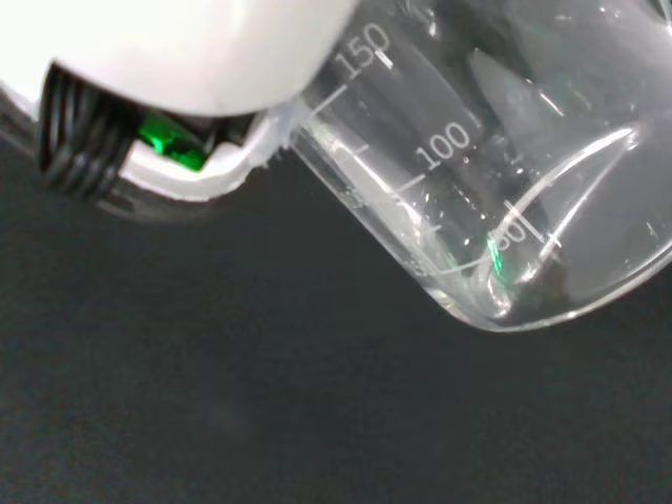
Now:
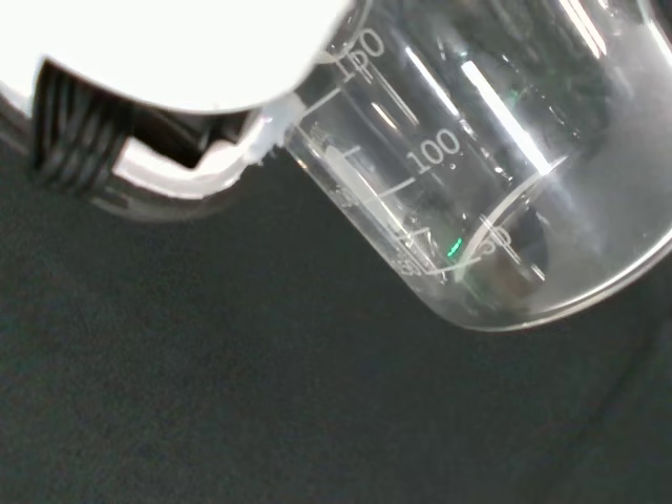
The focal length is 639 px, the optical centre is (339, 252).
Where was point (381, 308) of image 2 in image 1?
[418, 341]
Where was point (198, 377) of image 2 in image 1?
[224, 440]
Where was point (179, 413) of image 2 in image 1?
[206, 482]
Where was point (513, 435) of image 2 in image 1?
[616, 476]
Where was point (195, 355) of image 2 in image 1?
[218, 415]
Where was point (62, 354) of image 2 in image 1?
[79, 428]
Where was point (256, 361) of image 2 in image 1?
[285, 416]
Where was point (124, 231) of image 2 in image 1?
[132, 295]
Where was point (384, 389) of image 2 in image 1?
[440, 433]
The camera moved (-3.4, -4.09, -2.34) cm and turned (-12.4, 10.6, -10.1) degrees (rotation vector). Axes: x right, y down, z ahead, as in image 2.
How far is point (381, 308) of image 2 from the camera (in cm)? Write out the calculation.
In image 1: (418, 341)
Lens distortion: small
Without the rotation = (418, 341) rotated by (12.4, -10.6, 10.1) degrees = (295, 204)
Shift in y = 204 − 308 = -104 px
Pixels from centre = 204 − 252 = -48 px
Depth = (focal length × move down − pixels from centre × move ahead) ÷ shift = (639 × (-4.09) − (-48) × (-2.34)) ÷ (-104) = (-2613.51 − 112.32) ÷ (-104) = -2725.83 ÷ (-104) = 26.2 cm
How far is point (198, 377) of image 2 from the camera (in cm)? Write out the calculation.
In image 1: (224, 440)
Lens distortion: small
Without the rotation = (224, 440) rotated by (12.4, -10.6, 10.1) degrees = (83, 269)
Shift in x = 83 − 198 = -115 px
Pixels from centre = 83 − 339 = -256 px
Depth = (focal length × move right − pixels from centre × move ahead) ÷ shift = (639 × (-3.4) − (-256) × (-2.34)) ÷ (-115) = (-2172.6 − 599.04) ÷ (-115) = -2771.64 ÷ (-115) = 24.1 cm
